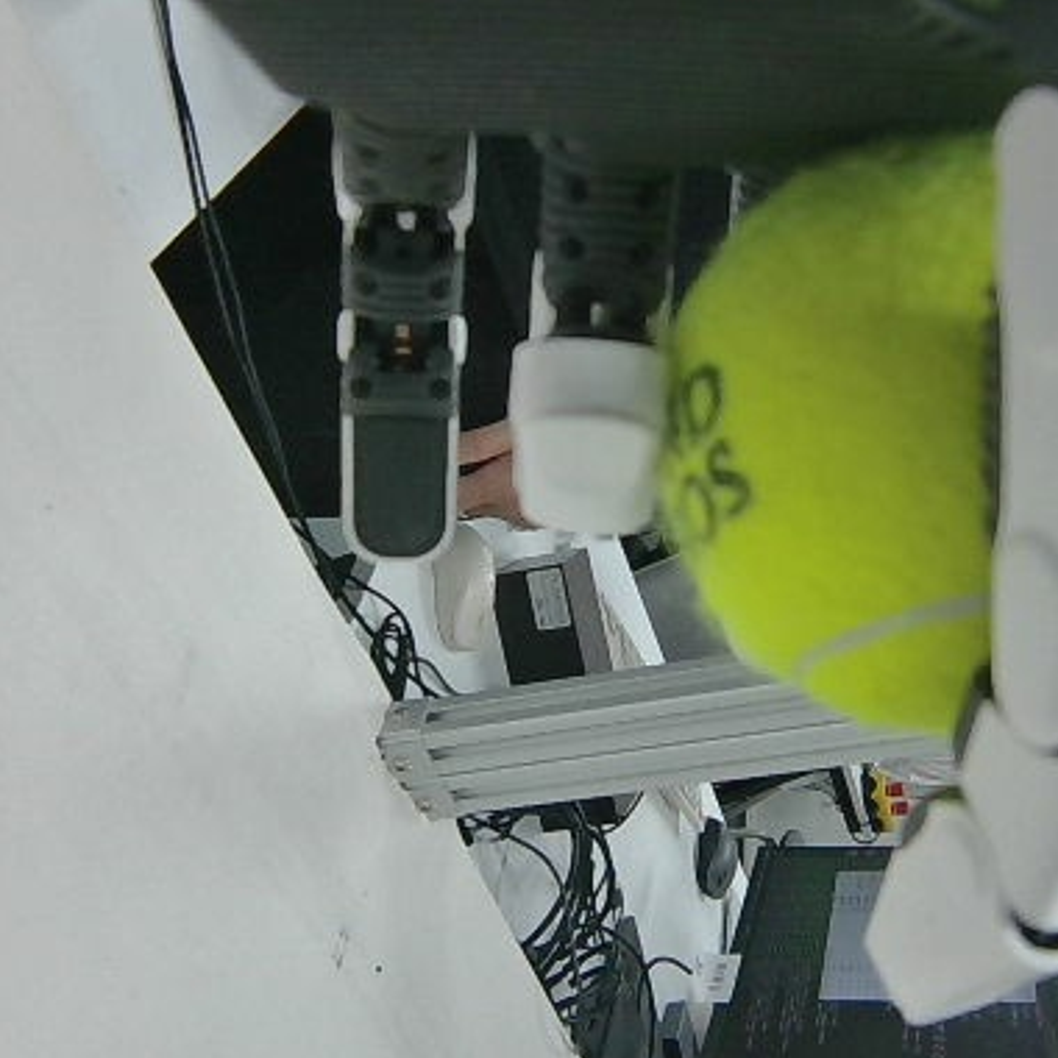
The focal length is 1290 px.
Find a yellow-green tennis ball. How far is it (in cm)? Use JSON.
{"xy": [831, 402], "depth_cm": 10.9}
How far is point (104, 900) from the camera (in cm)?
46.8
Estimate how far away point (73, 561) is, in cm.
48.6
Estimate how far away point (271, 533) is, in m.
0.623
